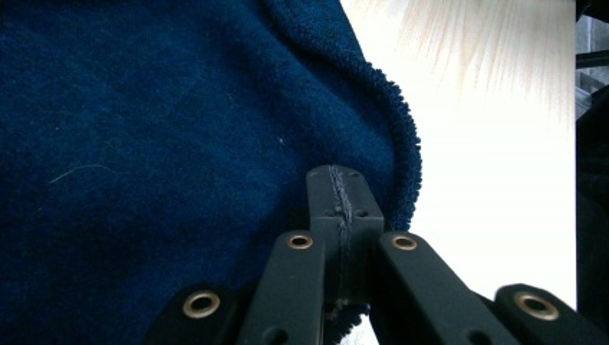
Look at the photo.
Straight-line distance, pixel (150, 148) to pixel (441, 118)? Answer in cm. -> 12.4 cm.
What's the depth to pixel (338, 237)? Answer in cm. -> 7.6 cm.
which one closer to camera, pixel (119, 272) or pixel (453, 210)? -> Pixel (119, 272).
